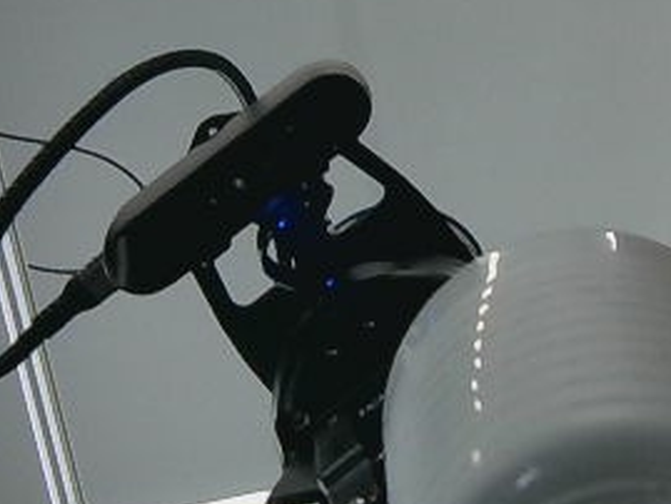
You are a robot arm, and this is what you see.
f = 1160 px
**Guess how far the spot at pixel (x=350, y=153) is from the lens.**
339 millimeters

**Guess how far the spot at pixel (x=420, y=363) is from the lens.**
244 millimeters

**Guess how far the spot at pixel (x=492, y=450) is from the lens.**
189 millimeters

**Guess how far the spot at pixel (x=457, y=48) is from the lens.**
2318 millimeters

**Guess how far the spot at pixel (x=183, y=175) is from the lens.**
341 millimeters

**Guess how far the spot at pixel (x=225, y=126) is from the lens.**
340 millimeters

